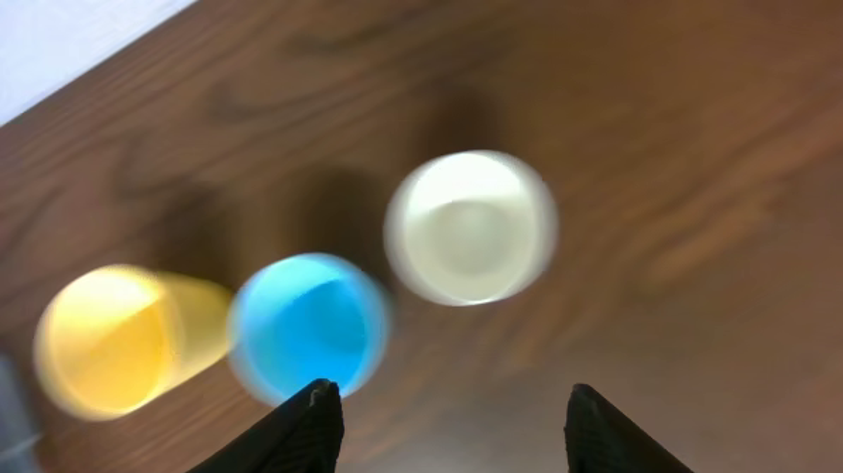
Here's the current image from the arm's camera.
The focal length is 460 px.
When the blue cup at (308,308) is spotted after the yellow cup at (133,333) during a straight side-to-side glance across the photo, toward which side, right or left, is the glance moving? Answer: right
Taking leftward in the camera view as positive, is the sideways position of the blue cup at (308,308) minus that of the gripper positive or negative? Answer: positive
